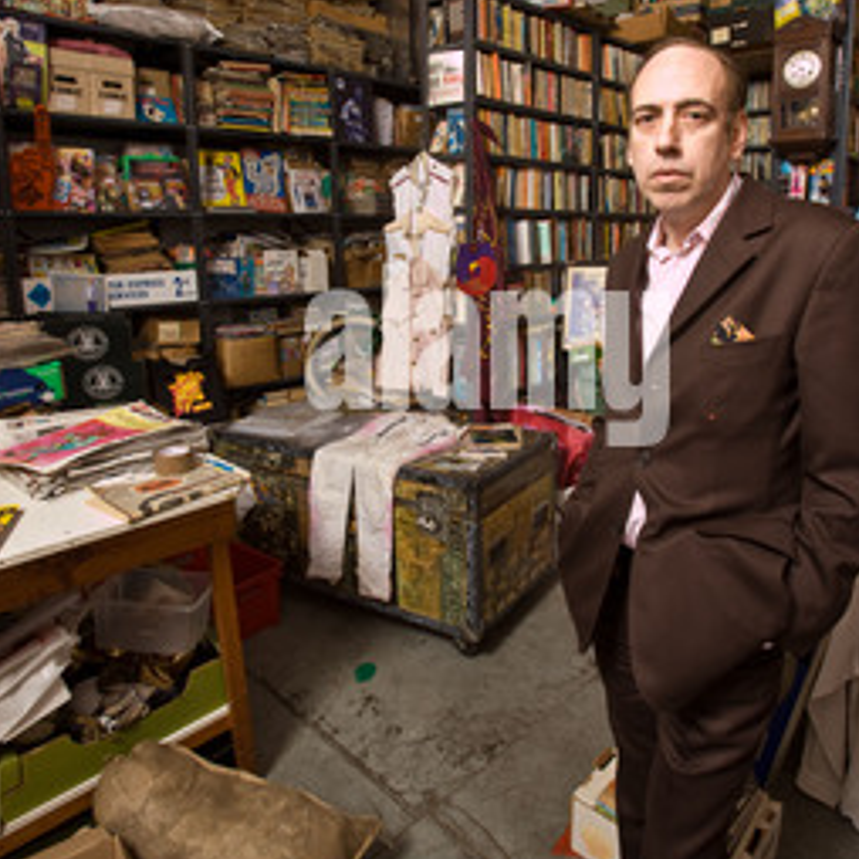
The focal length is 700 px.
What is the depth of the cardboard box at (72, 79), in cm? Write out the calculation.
Edges: (70, 48), (70, 113)
Physical span ≈ 29.7 cm
Span in the image = 113 - 48 = 65 px
Depth = focal length · physical span / span in the image = 700 · 29.7 / 65 = 319.8 cm
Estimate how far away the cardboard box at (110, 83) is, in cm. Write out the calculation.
Edges: (112, 56), (112, 119)
Physical span ≈ 29.8 cm
Span in the image = 119 - 56 = 63 px
Depth = focal length · physical span / span in the image = 700 · 29.8 / 63 = 331.1 cm
